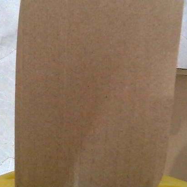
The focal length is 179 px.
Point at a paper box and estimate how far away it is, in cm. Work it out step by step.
Location: (98, 90)
Edge pixels: (15, 108), (172, 108)
Span in pixels = 172 - 15 = 157 px
Physical span ≈ 5.0 cm
Distance from the camera = focal length · physical span / span in pixels = 179 · 5.0 / 157 = 5.7 cm
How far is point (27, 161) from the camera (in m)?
0.061
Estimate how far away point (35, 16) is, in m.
0.056
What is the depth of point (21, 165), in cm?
6.1
